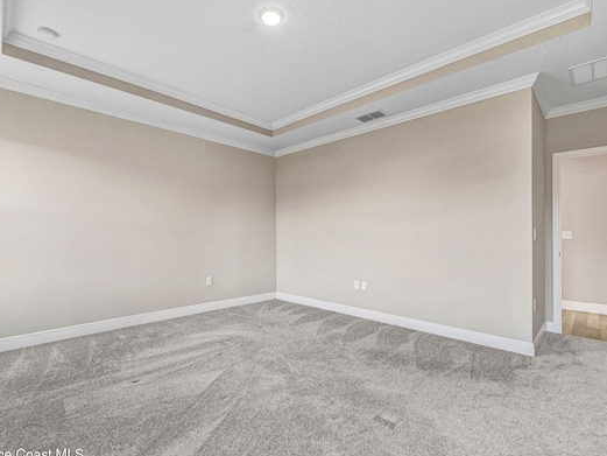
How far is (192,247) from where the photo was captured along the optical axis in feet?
14.2

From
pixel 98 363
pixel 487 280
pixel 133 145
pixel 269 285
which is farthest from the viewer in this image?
pixel 269 285

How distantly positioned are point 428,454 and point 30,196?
412cm

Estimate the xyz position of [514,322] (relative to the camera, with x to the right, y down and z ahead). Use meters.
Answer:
(2.10, 0.94, 3.00)

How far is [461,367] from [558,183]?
8.52 feet

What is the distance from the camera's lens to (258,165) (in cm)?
524

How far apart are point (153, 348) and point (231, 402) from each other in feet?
4.68

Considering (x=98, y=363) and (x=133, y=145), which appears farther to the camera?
(x=133, y=145)

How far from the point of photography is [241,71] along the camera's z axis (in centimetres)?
311

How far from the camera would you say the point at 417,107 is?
363cm

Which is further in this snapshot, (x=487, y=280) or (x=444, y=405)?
(x=487, y=280)

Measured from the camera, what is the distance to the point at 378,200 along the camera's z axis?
4094 mm

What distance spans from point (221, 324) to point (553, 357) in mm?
3572

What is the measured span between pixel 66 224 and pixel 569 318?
6.55 meters

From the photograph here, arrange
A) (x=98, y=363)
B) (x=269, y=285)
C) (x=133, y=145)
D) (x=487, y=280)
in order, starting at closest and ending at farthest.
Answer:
(x=98, y=363) → (x=487, y=280) → (x=133, y=145) → (x=269, y=285)

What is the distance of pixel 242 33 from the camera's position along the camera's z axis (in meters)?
2.50

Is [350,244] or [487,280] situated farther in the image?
[350,244]

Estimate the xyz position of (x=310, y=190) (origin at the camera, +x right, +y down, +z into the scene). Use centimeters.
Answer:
(11, -62, 494)

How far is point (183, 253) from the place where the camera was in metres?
4.23

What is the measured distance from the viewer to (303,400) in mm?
2102

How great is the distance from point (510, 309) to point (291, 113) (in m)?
3.56

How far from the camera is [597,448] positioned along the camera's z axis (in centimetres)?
166

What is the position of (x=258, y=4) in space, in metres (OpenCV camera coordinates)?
(-0.34, -1.66, 2.19)
